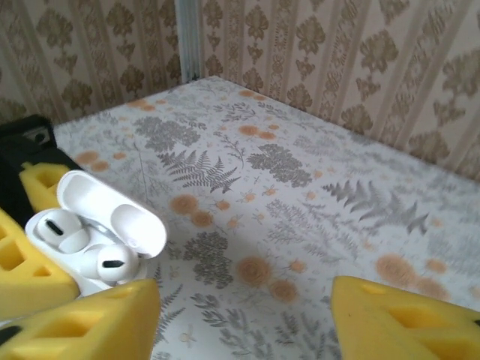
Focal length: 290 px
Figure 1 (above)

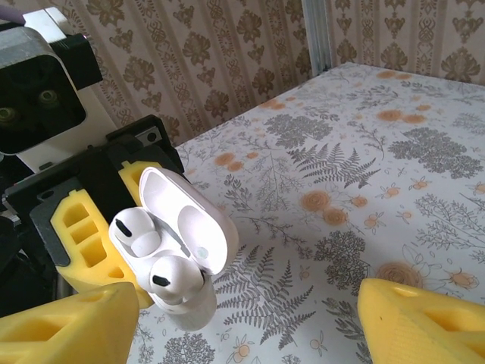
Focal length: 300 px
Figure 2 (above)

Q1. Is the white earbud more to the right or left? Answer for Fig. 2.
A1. left

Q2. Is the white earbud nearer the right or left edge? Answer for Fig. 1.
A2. left

